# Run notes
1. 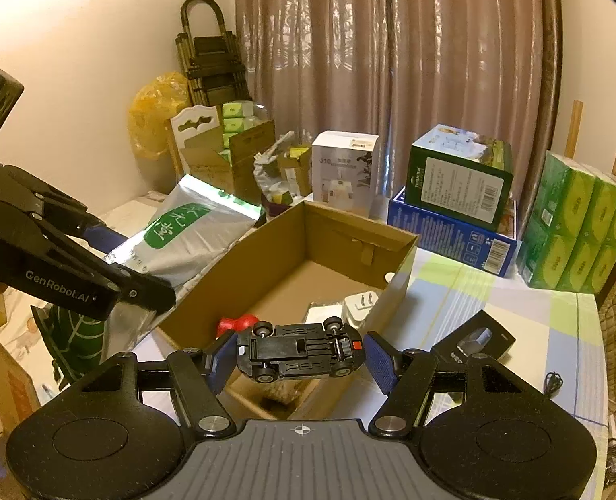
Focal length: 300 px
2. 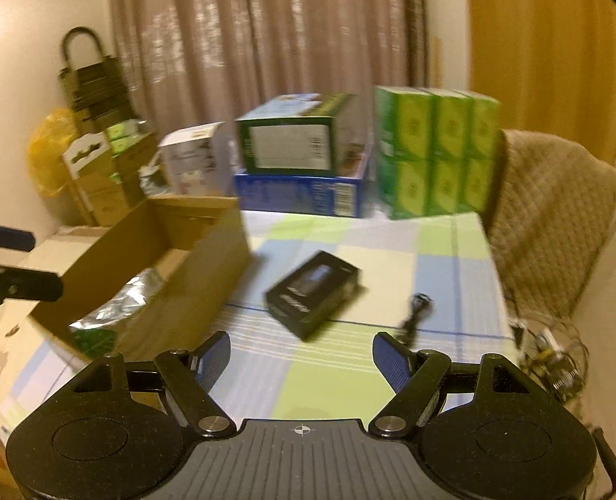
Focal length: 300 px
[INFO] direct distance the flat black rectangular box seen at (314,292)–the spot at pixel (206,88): 1.595 m
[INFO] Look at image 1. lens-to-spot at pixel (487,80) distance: 1.063 m
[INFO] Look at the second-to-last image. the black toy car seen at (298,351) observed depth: 0.129 m
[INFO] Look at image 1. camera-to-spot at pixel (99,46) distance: 0.988 m
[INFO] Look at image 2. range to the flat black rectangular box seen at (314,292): 0.409 m
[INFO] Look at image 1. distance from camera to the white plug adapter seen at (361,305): 0.437 m
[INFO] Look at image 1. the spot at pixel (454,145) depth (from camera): 0.524 m
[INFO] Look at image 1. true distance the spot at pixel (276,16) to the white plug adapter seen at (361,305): 1.818 m
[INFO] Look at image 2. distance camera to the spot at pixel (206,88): 1.499 m
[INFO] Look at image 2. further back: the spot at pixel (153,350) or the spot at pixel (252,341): The spot at pixel (252,341)
